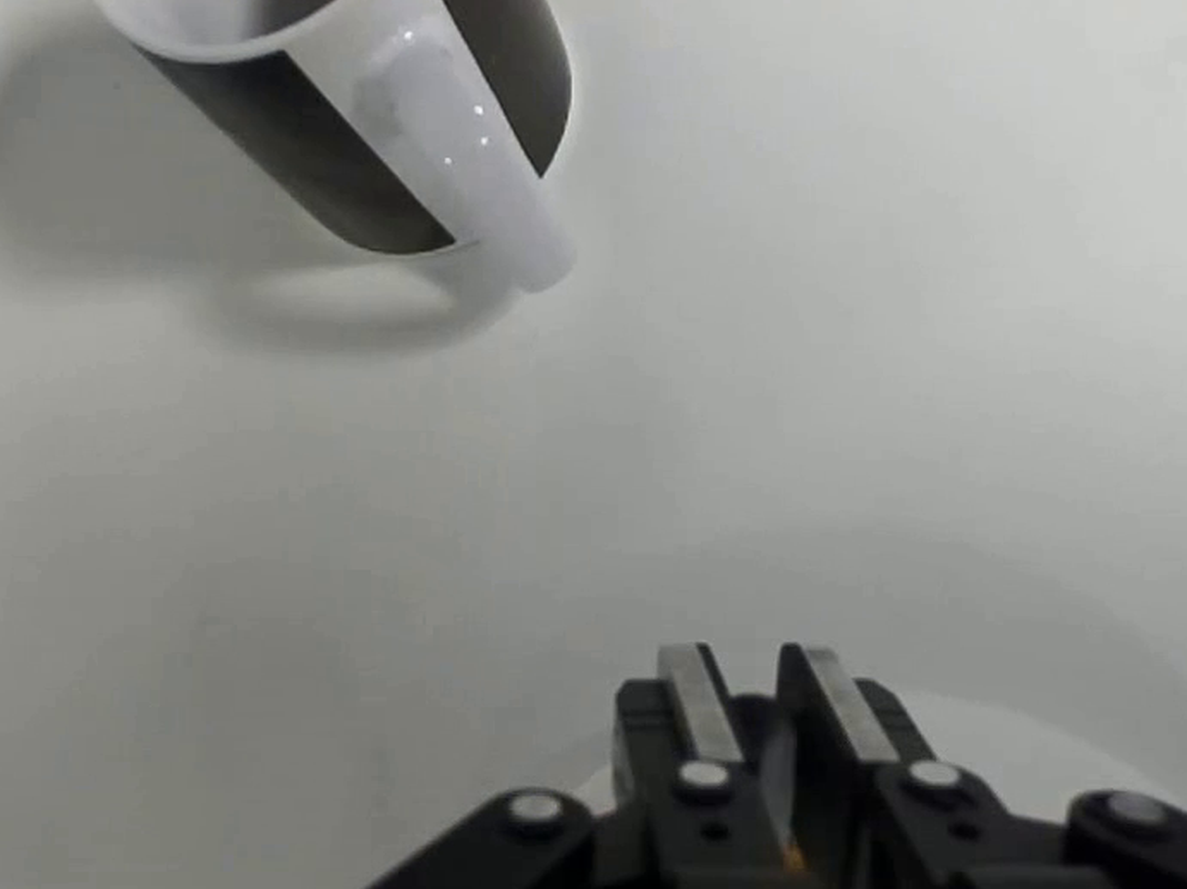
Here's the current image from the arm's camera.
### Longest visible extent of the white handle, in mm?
68

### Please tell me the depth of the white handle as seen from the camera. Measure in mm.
249

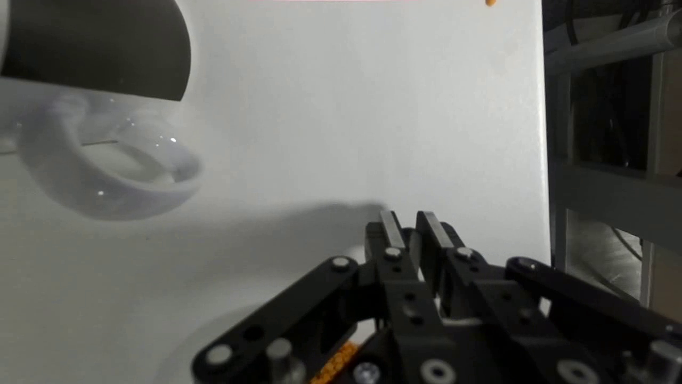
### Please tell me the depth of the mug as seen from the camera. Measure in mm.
111

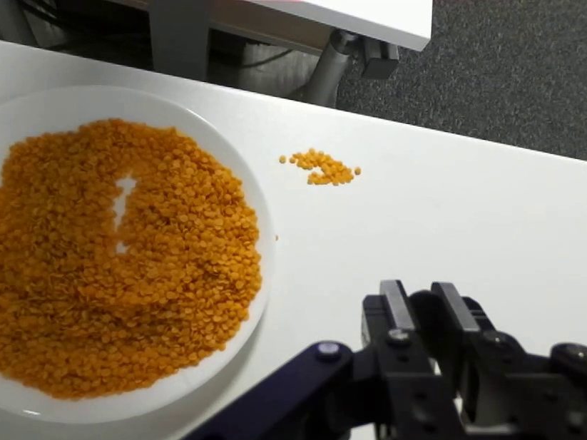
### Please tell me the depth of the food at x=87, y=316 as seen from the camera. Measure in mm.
263

